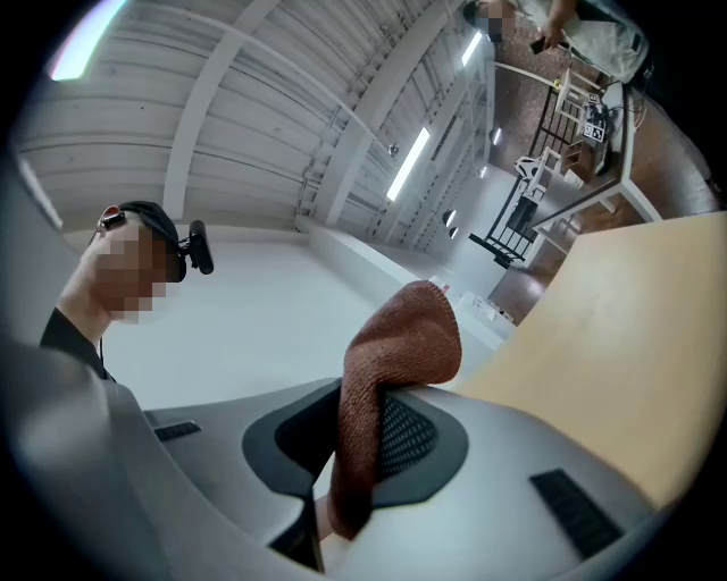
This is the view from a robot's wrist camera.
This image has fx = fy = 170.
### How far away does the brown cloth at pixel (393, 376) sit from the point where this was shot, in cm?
8.2

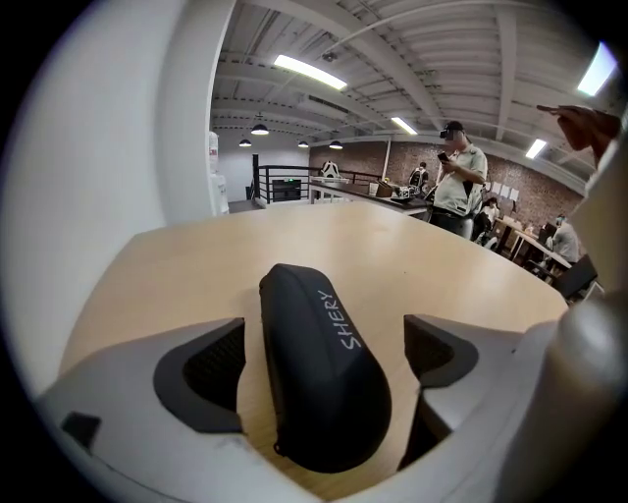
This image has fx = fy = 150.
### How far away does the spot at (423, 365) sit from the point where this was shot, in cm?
7.0

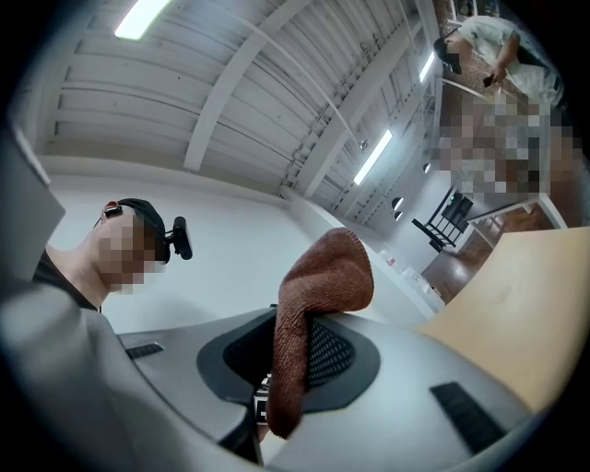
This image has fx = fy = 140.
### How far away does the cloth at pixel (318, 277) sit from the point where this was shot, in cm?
9.0

